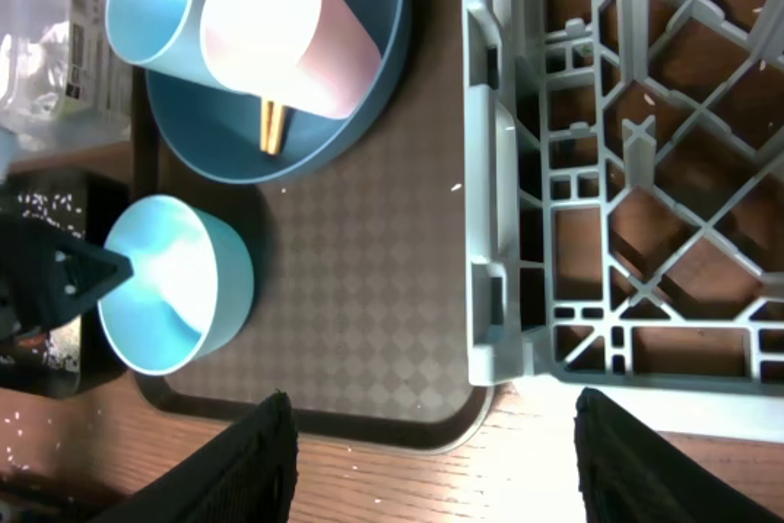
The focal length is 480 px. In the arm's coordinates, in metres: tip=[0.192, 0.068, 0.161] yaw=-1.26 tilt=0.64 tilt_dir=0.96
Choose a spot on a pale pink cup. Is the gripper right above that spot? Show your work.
Pale pink cup: at (291, 53)
Spot straight below the gripper: (543, 353)
Gap right in the picture ≈ -0.108 m
Gap up in the picture ≈ 0.141 m
Picture right, in the arm's axes = (cos(yaw), sin(yaw)) = (cos(-1.26), sin(-1.26)) = (0.306, -0.952)
Picture up, in the arm's axes = (-sin(yaw), cos(yaw)) = (0.952, 0.306)
Move = gap right × picture right + gap up × picture up = -0.108 × (0.306, -0.952) + 0.141 × (0.952, 0.306) = (0.101, 0.146) m
New position = tip + move = (0.192, 0.068) + (0.101, 0.146) = (0.293, 0.214) m
Length of the move = √(0.101² + 0.146²) = 0.178 m
Lined up (within 0.02 m)? 0.178 ≥ 0.02, so no
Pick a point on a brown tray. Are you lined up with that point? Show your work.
Brown tray: at (349, 341)
Spot straight below the gripper: (543, 353)
Gap right in the picture ≈ -0.132 m
Gap up in the picture ≈ -0.004 m
Picture right, in the arm's axes = (cos(yaw), sin(yaw)) = (cos(-1.26), sin(-1.26)) = (0.306, -0.952)
Picture up, in the arm's axes = (-sin(yaw), cos(yaw)) = (0.952, 0.306)
Move = gap right × picture right + gap up × picture up = -0.132 × (0.306, -0.952) + (-0.004) × (0.952, 0.306) = (-0.044, 0.124) m
New position = tip + move = (0.192, 0.068) + (-0.044, 0.124) = (0.148, 0.192) m
Length of the move = √((-0.044)² + 0.124²) = 0.132 m
Lined up (within 0.02 m)? 0.132 ≥ 0.02, so no
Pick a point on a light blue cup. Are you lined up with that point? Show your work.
Light blue cup: at (174, 313)
Spot straight below the gripper: (543, 353)
Gap right in the picture ≈ -0.290 m
Gap up in the picture ≈ 0.010 m
Picture right, in the arm's axes = (cos(yaw), sin(yaw)) = (cos(-1.26), sin(-1.26)) = (0.306, -0.952)
Picture up, in the arm's axes = (-sin(yaw), cos(yaw)) = (0.952, 0.306)
Move = gap right × picture right + gap up × picture up = -0.290 × (0.306, -0.952) + 0.010 × (0.952, 0.306) = (-0.079, 0.279) m
New position = tip + move = (0.192, 0.068) + (-0.079, 0.279) = (0.113, 0.347) m
Length of the move = √((-0.079)² + 0.279²) = 0.290 m
Lined up (within 0.02 m)? 0.290 ≥ 0.02, so no
